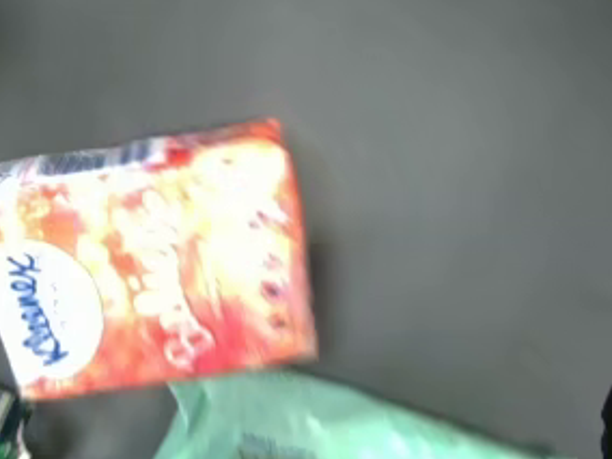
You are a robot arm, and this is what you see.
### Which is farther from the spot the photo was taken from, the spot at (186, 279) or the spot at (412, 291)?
The spot at (412, 291).

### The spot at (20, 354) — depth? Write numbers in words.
Sixteen centimetres.

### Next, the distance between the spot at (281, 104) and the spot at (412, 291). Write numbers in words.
Six centimetres.

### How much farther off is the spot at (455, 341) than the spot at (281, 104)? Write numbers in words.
Three centimetres.

